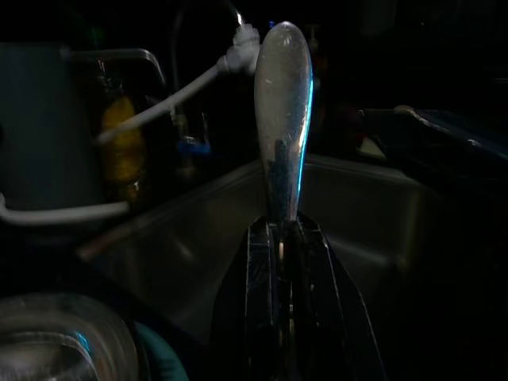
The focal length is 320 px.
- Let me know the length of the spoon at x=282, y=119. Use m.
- 0.065 m
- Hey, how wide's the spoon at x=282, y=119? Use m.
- 0.017 m
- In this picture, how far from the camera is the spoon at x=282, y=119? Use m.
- 0.102 m
